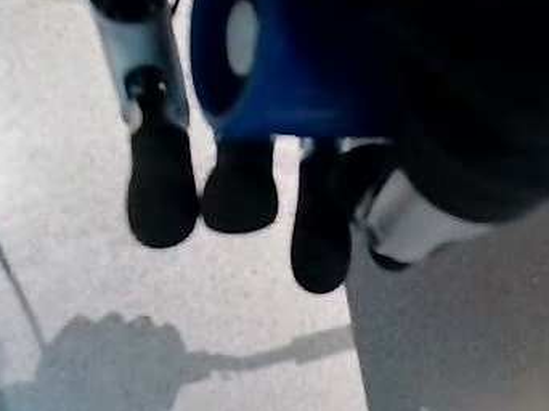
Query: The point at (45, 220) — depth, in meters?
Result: Approximately 0.356 m.
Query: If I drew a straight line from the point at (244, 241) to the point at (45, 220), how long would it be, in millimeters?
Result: Approximately 148 mm.
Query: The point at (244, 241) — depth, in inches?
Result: Approximately 16.7 in.
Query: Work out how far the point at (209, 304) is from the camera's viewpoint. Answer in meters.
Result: Approximately 0.393 m.
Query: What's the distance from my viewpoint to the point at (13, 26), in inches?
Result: Approximately 15.1 in.
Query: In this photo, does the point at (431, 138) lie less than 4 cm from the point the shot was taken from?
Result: No.
